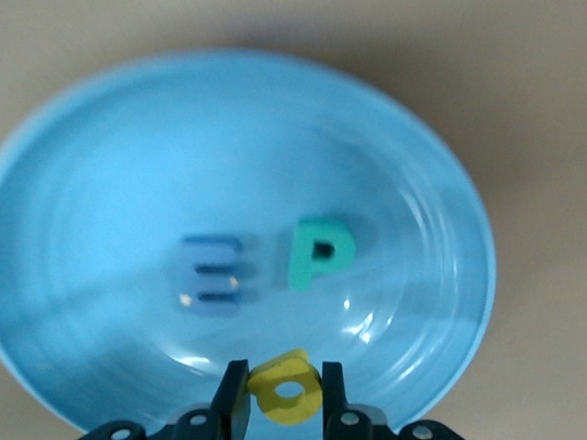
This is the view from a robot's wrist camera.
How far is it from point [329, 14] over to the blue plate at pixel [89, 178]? approx. 10.0 cm
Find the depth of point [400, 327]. approx. 18.8 cm
